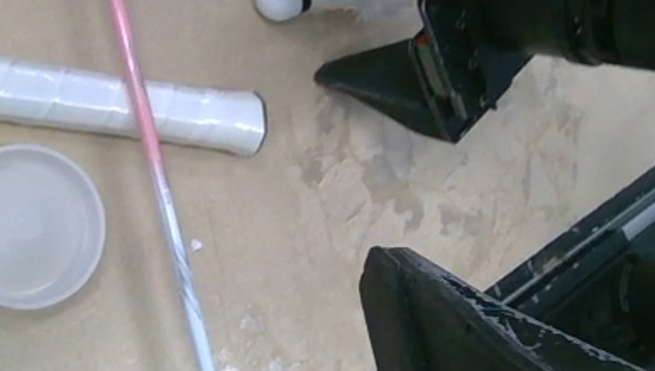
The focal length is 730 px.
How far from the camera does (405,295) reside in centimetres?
14.2

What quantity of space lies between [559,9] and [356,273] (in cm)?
16.6

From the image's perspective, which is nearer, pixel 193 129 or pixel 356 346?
pixel 193 129

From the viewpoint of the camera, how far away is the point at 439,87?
0.329m

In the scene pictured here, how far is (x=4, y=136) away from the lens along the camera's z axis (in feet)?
0.936

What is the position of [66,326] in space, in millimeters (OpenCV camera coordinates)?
(-107, 58, 288)

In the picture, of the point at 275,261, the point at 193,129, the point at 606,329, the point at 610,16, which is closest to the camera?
the point at 610,16

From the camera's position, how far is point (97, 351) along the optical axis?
0.964ft

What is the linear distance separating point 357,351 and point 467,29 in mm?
167

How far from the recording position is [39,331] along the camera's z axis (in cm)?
28.1

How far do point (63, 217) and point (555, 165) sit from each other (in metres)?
0.337

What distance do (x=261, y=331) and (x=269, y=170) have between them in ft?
0.258

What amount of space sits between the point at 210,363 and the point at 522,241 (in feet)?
0.803

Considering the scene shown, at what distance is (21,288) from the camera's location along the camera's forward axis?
0.276 meters

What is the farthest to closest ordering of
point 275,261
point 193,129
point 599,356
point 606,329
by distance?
1. point 606,329
2. point 275,261
3. point 193,129
4. point 599,356

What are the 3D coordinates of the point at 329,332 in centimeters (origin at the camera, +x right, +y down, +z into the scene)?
(-0.1, 7.2, 36.9)

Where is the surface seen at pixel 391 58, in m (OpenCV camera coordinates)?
(0.031, -0.065, 0.378)

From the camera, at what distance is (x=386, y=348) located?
152 millimetres

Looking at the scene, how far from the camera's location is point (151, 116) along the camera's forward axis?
300 mm

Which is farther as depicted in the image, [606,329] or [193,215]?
[606,329]

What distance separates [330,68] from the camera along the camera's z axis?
0.391 m

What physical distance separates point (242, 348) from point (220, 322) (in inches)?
0.63

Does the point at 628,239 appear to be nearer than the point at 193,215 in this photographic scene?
No
